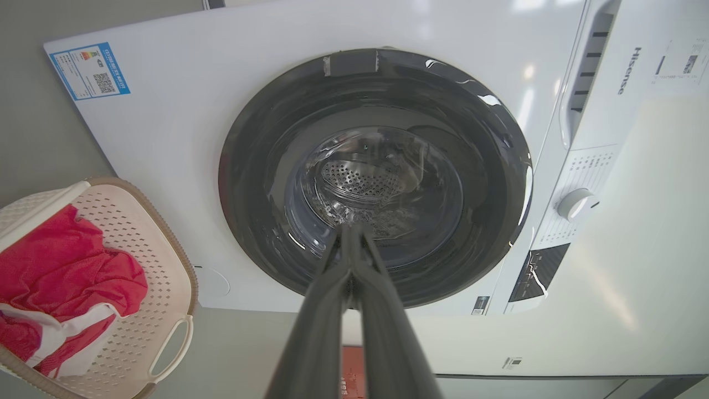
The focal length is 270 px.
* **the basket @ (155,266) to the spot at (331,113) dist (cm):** 40.4
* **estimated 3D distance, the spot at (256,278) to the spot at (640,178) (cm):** 74.6
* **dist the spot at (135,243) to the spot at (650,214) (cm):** 92.4
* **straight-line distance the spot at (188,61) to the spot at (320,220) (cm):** 32.5
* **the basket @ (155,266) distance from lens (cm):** 45.8
